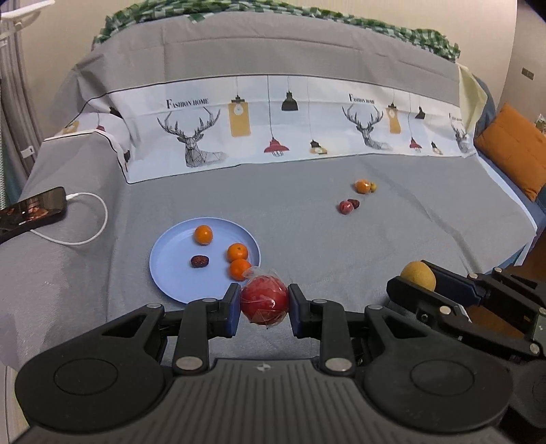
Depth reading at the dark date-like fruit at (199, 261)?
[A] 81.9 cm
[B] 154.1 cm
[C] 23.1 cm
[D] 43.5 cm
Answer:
D
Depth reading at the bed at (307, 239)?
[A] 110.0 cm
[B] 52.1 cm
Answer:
B
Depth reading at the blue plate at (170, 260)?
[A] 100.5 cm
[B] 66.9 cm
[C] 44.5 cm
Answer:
C
